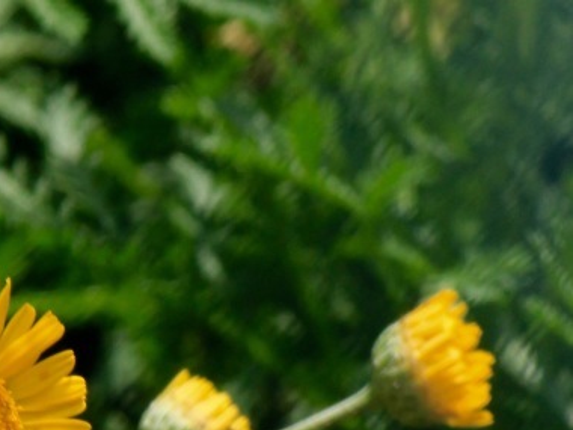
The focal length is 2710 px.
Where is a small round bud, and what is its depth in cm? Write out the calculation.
Pixel: (433, 367)
Edge pixels: (422, 302), (442, 423)
Apparent size = sqrt((442 - 422)^2 + (423 - 302)^2) = 123 px
Real size ≈ 1.8 cm
Depth = focal length * real size / apparent size = 2710 * 1.8 / 123 = 39.7 cm
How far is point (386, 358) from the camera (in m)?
0.40
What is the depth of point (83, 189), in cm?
52.5
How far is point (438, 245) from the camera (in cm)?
51.7
